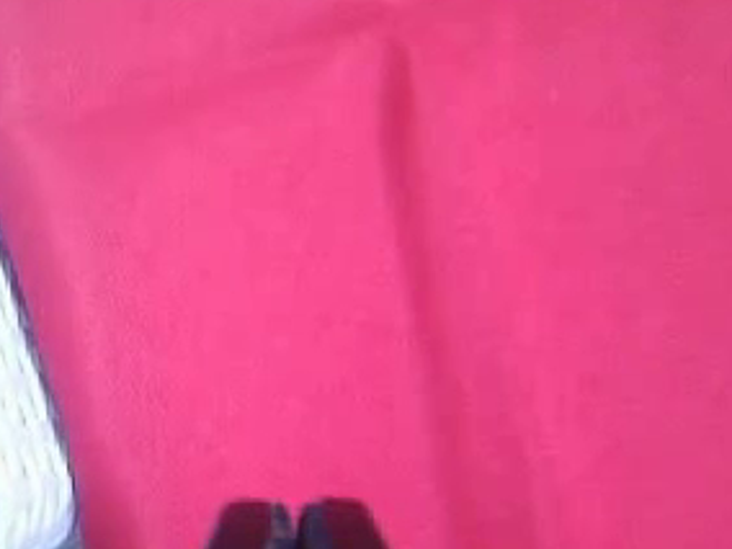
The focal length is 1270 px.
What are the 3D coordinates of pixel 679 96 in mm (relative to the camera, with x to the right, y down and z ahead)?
(66, -38, 272)

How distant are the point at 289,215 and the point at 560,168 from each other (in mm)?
59

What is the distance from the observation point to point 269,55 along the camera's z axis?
273 mm

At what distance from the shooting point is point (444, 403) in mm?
267

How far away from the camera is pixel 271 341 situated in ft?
0.861

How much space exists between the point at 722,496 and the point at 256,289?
10.3 centimetres

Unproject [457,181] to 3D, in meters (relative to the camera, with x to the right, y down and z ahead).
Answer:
(0.020, -0.020, 0.273)

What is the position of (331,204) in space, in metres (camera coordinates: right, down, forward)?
(-0.007, -0.015, 0.269)

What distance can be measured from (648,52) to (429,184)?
54 millimetres

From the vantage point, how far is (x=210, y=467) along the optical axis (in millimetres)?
253

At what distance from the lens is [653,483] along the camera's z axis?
0.265 m

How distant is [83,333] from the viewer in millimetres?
249

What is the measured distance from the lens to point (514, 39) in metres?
0.277

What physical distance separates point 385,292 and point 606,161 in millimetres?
55

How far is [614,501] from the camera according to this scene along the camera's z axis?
0.869 ft

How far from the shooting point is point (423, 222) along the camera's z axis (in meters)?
0.272

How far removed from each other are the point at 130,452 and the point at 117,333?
0.077 feet

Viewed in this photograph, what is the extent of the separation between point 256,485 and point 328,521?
0.489 ft
